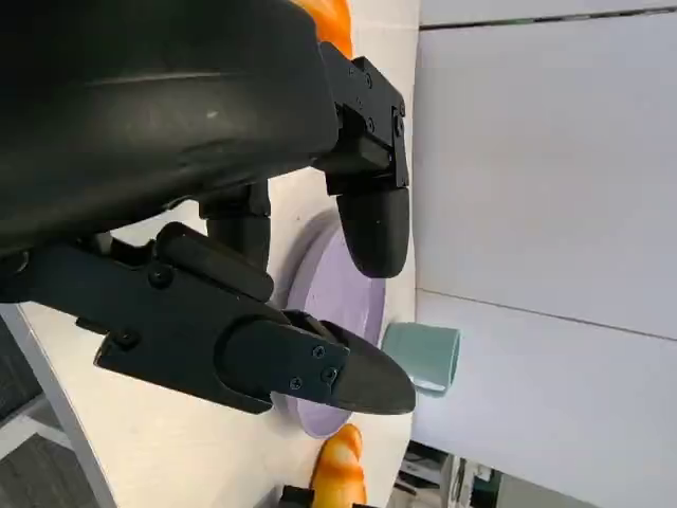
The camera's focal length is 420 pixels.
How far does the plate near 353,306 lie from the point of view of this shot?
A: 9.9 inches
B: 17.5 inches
B: 17.5 inches
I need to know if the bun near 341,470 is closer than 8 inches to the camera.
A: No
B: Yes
A: No
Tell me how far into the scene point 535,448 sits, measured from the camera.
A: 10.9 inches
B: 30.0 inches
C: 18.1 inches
B: 30.0 inches
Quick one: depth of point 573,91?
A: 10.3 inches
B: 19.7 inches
B: 19.7 inches
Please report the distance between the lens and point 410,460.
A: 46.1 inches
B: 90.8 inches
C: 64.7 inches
C: 64.7 inches
